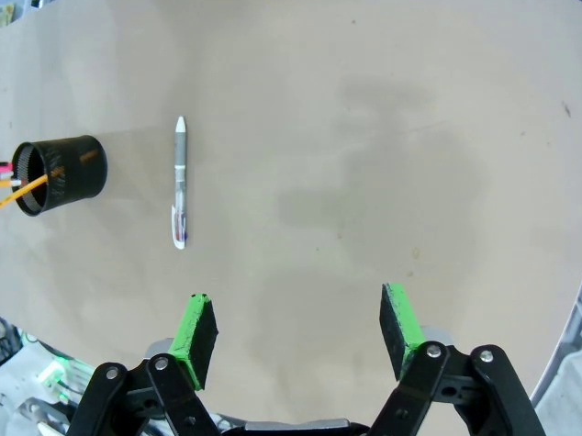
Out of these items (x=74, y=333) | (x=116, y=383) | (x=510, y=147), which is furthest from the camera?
(x=74, y=333)

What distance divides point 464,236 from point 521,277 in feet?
0.299

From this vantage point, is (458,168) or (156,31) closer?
(458,168)

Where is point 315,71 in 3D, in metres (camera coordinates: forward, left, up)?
(0.293, -0.023, 0.139)

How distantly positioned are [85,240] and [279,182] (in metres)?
0.284

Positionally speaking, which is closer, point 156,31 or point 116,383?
point 116,383

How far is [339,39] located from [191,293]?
0.319m

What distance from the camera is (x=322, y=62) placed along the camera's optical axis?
0.951ft

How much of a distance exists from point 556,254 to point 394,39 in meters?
0.285

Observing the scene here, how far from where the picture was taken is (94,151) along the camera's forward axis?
342mm

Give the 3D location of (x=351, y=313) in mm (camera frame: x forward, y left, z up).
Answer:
(344, -65, -102)

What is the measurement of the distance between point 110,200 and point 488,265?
44.0 cm

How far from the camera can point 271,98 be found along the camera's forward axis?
0.307m

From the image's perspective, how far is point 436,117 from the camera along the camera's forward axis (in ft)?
0.923

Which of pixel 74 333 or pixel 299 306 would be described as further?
pixel 74 333

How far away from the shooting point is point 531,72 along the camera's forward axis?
0.247 metres

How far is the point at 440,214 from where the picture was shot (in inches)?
11.88

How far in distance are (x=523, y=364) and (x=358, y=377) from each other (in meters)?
0.219

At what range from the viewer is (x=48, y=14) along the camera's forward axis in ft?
1.081

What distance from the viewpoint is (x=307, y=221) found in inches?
12.97

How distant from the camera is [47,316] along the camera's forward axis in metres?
0.458

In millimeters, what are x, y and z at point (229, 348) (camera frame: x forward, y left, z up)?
(387, 77, -161)

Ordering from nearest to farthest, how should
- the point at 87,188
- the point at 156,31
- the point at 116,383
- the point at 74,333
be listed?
1. the point at 116,383
2. the point at 156,31
3. the point at 87,188
4. the point at 74,333
